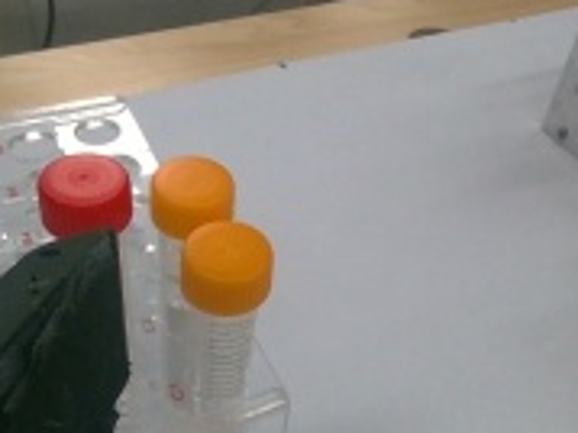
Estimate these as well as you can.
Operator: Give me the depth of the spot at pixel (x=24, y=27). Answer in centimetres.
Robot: Roughly 176.3 centimetres
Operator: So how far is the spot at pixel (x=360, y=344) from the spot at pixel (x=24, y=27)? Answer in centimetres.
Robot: Roughly 169.7 centimetres
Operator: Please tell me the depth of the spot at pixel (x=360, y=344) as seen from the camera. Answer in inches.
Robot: Roughly 11.6 inches
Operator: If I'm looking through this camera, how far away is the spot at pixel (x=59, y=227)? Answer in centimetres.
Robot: Roughly 16.2 centimetres
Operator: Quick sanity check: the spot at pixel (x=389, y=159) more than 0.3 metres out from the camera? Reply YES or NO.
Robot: YES
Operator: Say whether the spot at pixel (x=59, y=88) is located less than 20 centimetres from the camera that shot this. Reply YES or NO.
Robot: NO
